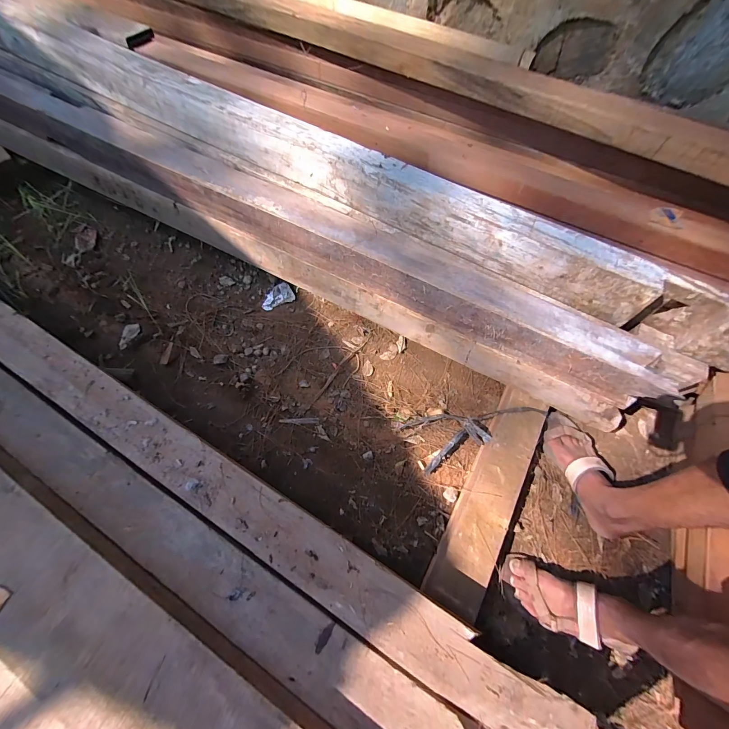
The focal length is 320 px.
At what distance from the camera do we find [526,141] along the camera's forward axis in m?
0.766

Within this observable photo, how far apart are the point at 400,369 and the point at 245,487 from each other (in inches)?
18.38

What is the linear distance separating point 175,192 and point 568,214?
931 millimetres

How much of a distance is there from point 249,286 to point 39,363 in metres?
0.501

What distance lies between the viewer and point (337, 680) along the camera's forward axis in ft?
1.566

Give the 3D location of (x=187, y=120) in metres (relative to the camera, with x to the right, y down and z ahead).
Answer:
(-0.437, -0.603, 0.803)

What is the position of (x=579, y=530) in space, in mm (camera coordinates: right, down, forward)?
(467, 361, 708)

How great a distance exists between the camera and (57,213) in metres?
0.965

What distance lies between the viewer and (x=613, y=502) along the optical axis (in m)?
0.633

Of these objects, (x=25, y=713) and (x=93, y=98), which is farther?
(x=93, y=98)

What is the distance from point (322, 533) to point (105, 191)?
3.741 feet

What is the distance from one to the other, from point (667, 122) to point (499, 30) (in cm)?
45.2

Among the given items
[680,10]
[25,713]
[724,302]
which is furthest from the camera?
[680,10]

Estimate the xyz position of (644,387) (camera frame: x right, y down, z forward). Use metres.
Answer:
(0.507, 0.041, 0.588)

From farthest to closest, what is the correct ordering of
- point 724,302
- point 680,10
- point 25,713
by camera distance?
point 680,10
point 724,302
point 25,713

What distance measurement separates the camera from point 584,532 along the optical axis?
2.318 ft

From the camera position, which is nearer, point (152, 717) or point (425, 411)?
point (152, 717)

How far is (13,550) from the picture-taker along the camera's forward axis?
1.584ft

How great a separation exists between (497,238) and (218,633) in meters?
0.827

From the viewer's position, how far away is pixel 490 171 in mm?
664

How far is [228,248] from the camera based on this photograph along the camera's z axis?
0.913 meters

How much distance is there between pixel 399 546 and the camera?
682mm
